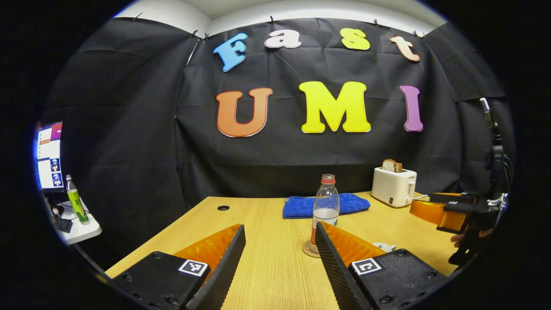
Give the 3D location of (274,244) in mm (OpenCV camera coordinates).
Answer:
(-5, 263, 355)

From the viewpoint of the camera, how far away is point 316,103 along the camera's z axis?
2.240ft

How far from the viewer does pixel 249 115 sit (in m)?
0.71

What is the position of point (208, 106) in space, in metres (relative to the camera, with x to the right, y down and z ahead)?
(-0.336, -0.279, 0.721)

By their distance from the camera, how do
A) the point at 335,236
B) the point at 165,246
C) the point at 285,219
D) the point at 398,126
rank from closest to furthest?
the point at 335,236 → the point at 165,246 → the point at 285,219 → the point at 398,126

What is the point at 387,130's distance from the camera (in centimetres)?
63.0

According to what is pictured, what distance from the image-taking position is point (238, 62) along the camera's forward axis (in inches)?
28.77

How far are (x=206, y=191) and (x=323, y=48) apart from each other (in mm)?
1076

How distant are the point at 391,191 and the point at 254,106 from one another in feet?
2.39

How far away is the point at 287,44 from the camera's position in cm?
69.8

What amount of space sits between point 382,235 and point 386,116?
2.022 ft

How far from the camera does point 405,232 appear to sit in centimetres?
30.2

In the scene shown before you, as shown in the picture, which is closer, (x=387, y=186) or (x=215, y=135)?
(x=387, y=186)

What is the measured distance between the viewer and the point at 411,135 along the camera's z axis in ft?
1.99

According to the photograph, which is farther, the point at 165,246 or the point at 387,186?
the point at 387,186

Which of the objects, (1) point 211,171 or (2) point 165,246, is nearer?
(2) point 165,246

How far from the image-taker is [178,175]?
67.5cm

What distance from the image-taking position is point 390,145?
640 mm

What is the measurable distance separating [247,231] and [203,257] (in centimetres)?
38.4

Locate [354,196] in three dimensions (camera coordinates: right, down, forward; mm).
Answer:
(318, 192, 572)

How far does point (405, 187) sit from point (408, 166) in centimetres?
29.3

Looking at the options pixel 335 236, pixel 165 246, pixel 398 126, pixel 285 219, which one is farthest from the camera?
pixel 398 126

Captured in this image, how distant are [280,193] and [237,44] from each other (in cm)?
100.5
